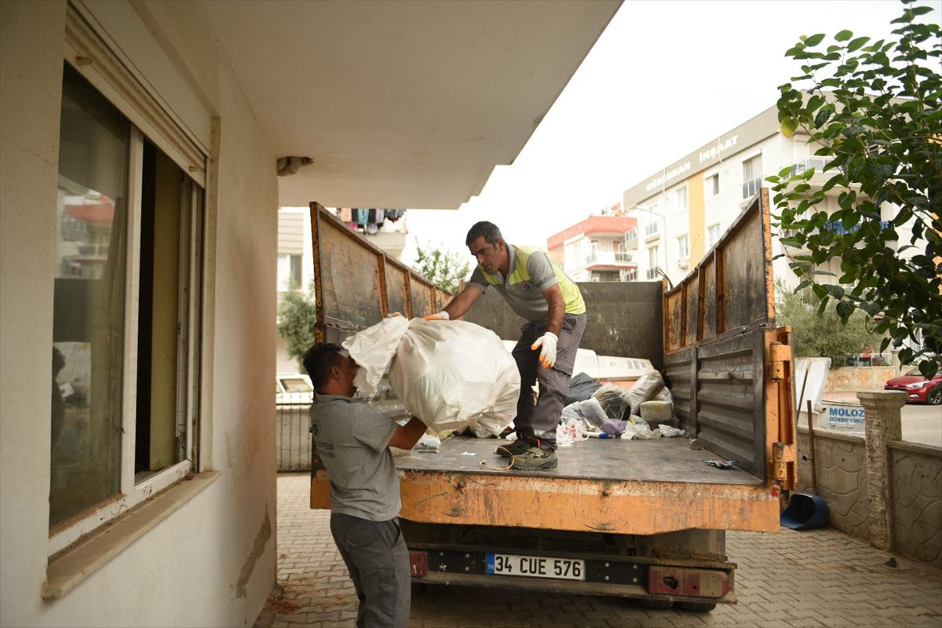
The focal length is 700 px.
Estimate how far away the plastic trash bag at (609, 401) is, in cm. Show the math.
Endpoints: (602, 385), (627, 418)
Physical size ~ 33.7 cm
Size in pixels = sqrt((627 - 602)**2 + (418 - 385)**2) = 41 px
Depth = focal length * physical size / size in pixels = 700 * 33.7 / 41 = 575.4 cm
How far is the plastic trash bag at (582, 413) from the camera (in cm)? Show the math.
Endpoints: (563, 408), (609, 418)
Physical size ~ 34.1 cm
Size in pixels = sqrt((609 - 563)**2 + (418 - 408)**2) = 47 px
Depth = focal length * physical size / size in pixels = 700 * 34.1 / 47 = 507.9 cm
